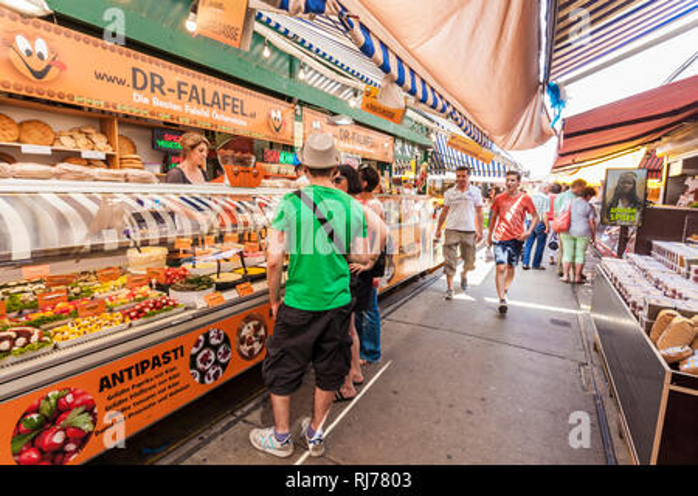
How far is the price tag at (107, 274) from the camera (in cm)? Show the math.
Edge pixels: (97, 276), (121, 270)
Physical size ≈ 19.2 cm
Size in pixels = √((121 - 97)² + (276 - 270)²) = 25 px
Focal length ≈ 340 px
Distance from the camera = focal length · physical size / size in pixels = 340 · 19.2 / 25 = 261.1 cm
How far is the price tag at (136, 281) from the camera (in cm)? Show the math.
Edge pixels: (126, 282), (149, 281)
Physical size ≈ 18.6 cm
Size in pixels = √((149 - 126)² + (282 - 281)²) = 23 px
Distance from the camera = focal length · physical size / size in pixels = 340 · 18.6 / 23 = 275.0 cm
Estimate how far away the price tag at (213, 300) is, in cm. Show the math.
Edge pixels: (204, 302), (223, 296)
Physical size ≈ 15.5 cm
Size in pixels = √((223 - 204)² + (302 - 296)²) = 20 px
Distance from the camera = focal length · physical size / size in pixels = 340 · 15.5 / 20 = 263.5 cm
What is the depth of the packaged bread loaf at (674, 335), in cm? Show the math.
Edge pixels: (660, 334), (697, 334)
Physical size ≈ 21.3 cm
Size in pixels = 697 - 660 = 37 px
Distance from the camera = focal length · physical size / size in pixels = 340 · 21.3 / 37 = 195.7 cm
